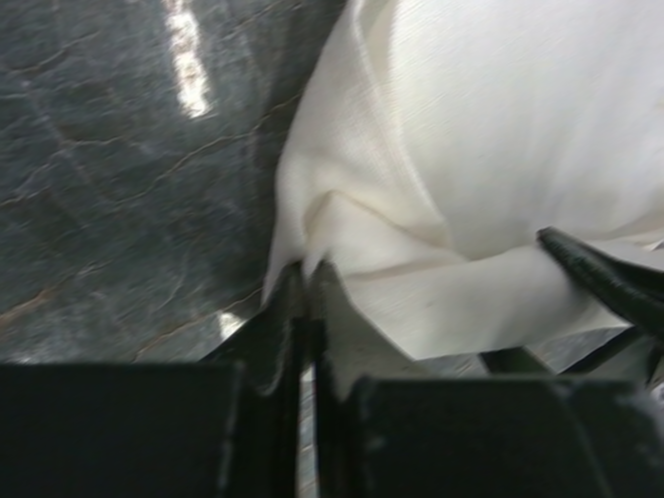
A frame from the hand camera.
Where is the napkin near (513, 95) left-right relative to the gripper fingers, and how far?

right by 0.070 m

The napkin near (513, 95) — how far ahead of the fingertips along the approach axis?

around 0.060 m

